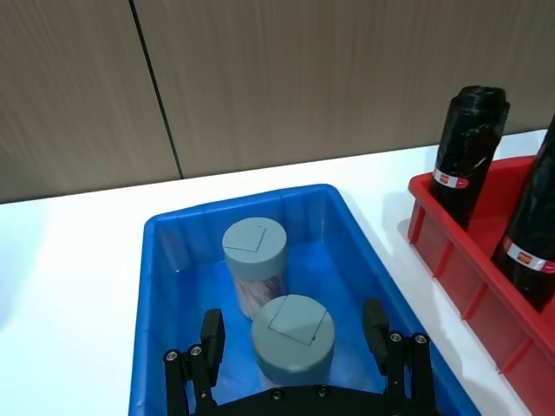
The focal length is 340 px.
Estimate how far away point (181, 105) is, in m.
0.417
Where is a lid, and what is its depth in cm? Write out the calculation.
Pixel: (255, 242)
Edge pixels: (254, 217), (254, 280)
Apparent size = 280 − 217 = 63 px
Real size ≈ 5.0 cm
Distance from the camera = focal length × real size ÷ apparent size = 340 × 5.0 ÷ 63 = 27.0 cm
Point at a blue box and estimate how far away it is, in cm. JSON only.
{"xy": [336, 269], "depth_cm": 33.4}
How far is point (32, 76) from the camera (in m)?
0.369
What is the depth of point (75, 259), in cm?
37.0
